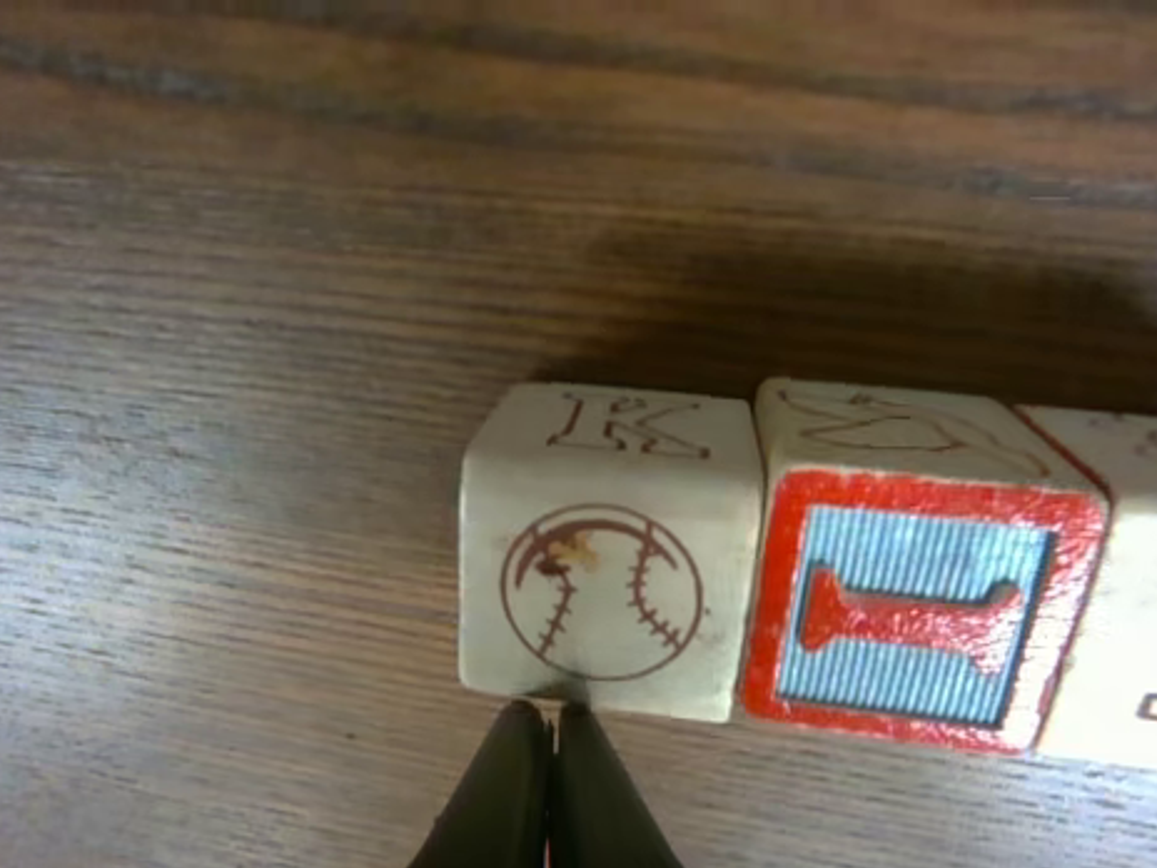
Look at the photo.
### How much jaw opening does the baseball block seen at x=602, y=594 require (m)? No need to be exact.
0.03

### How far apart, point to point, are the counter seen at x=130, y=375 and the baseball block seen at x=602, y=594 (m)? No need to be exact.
0.08

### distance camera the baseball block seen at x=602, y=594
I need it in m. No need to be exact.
0.08

